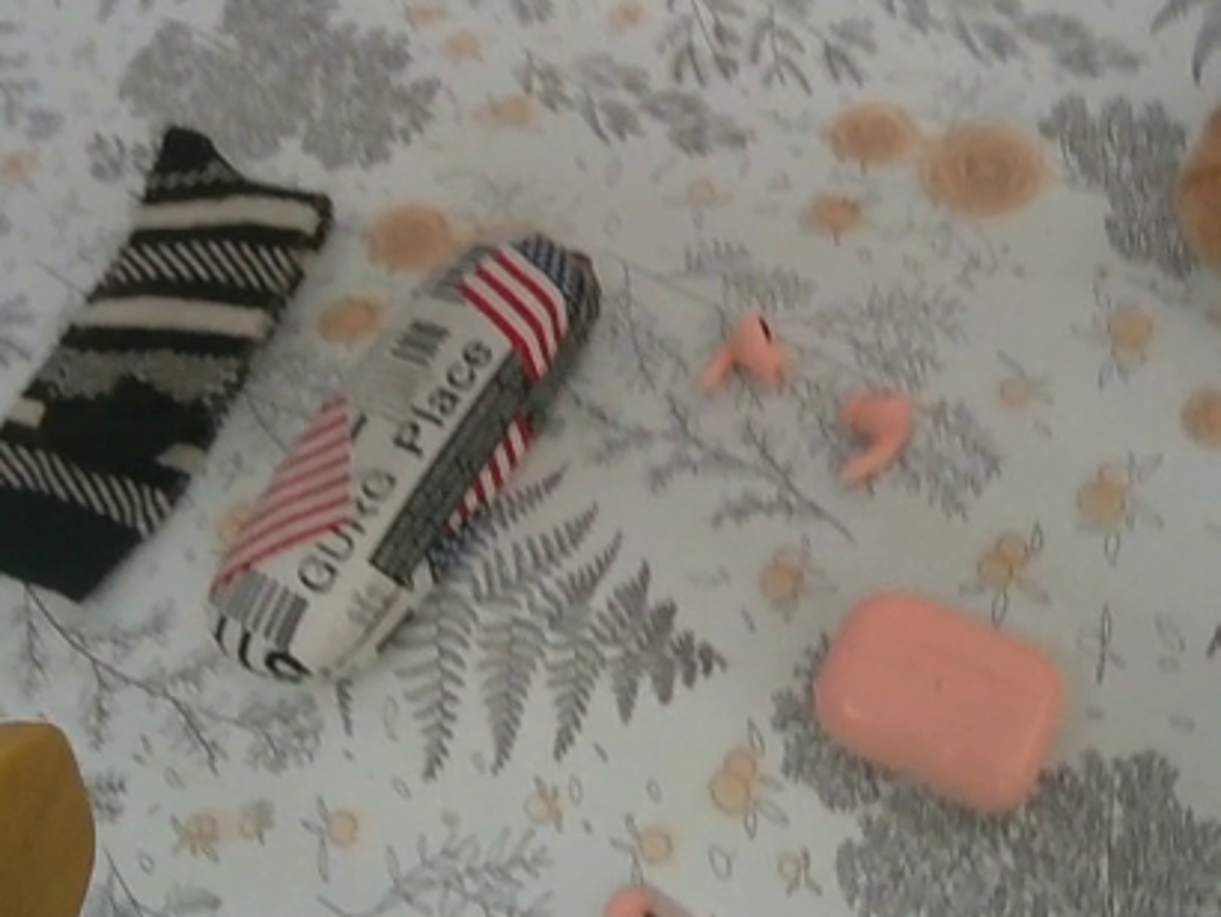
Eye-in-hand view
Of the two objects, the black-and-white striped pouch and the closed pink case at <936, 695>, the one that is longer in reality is the black-and-white striped pouch.
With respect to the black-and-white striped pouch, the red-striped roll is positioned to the right in the frame.
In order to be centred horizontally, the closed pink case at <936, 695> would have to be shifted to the left.
